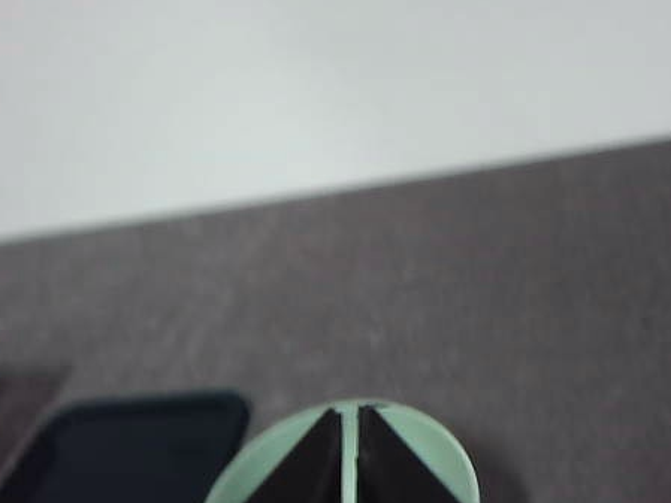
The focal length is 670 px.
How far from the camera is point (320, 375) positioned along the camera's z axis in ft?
1.596

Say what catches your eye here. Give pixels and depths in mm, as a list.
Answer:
- bowl (447,464): 331 mm

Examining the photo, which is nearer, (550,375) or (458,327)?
(550,375)

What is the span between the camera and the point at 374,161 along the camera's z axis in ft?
2.403

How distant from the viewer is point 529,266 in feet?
1.765

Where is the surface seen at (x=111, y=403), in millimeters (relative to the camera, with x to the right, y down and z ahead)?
(-167, 114, 507)

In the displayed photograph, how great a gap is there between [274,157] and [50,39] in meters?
0.258

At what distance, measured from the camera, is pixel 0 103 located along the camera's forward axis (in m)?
0.768

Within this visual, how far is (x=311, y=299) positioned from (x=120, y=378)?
16.8 cm

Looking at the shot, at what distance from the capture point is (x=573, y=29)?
62.9 cm

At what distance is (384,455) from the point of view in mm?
103

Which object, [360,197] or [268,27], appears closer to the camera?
[268,27]

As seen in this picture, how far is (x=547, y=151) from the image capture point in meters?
0.696

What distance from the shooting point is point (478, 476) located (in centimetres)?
37.6

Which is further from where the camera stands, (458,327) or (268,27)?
(268,27)

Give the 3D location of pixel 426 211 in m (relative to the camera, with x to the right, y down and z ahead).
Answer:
(0.089, -0.040, 0.660)

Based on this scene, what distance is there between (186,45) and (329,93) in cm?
15.3

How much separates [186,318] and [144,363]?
0.198ft
